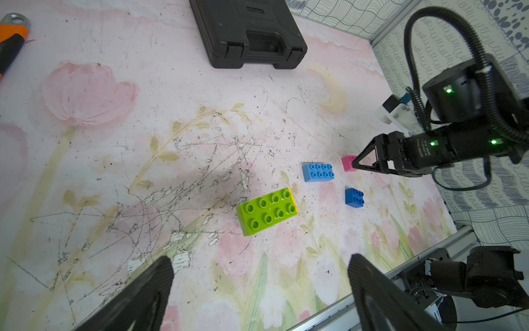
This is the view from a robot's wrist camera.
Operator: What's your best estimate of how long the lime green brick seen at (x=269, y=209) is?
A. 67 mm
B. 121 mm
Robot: A.
